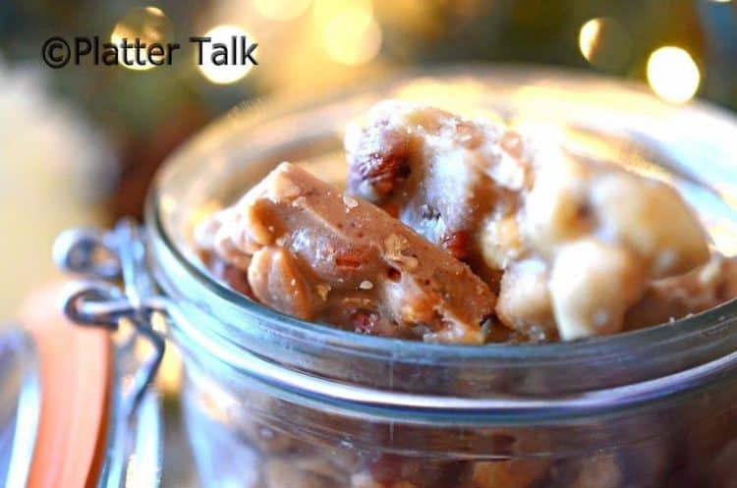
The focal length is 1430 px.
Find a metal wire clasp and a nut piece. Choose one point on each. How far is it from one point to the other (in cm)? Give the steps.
Metal wire clasp: pixel (113, 298), depth: about 23.4 cm
Nut piece: pixel (526, 216), depth: about 18.8 cm
Difference across the image: about 6.4 cm
Depth difference = 23.4 - 18.8 = 4.6 cm
Straight-line distance = sqrt(difference across the image^2 + depth difference^2) = sqrt(6.4^2 + 4.6^2) = 7.9 cm
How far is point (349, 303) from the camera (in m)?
0.200
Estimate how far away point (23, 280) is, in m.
0.351
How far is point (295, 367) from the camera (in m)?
0.199
